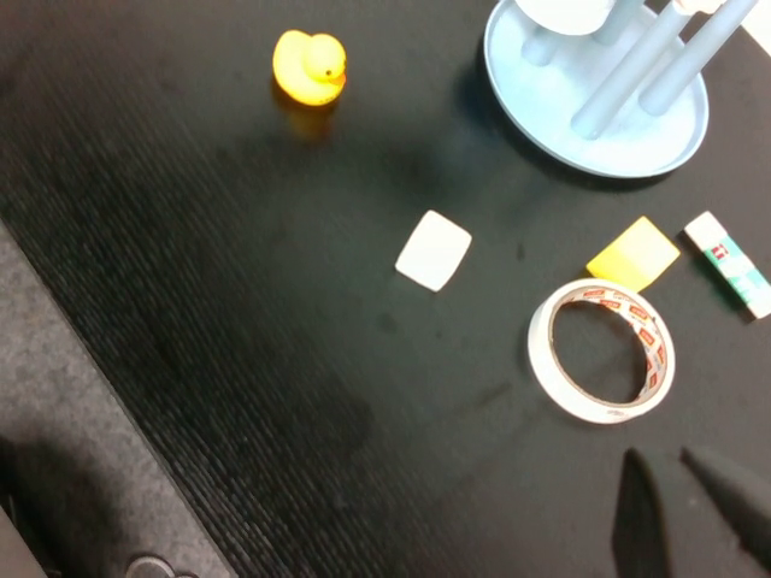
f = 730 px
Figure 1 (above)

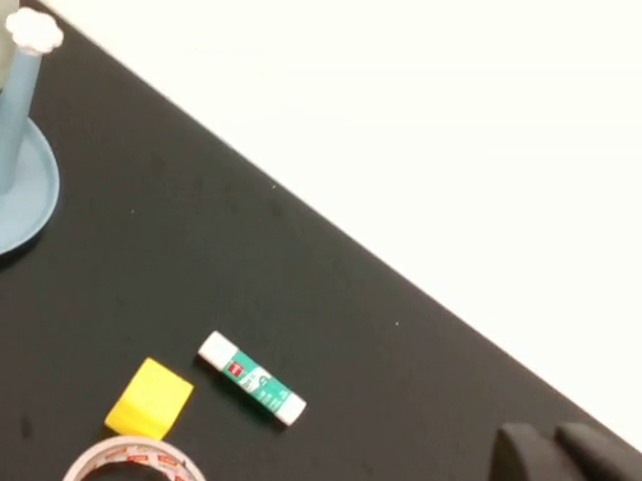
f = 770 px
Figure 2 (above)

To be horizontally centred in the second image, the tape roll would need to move right.
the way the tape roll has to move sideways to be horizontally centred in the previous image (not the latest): left.
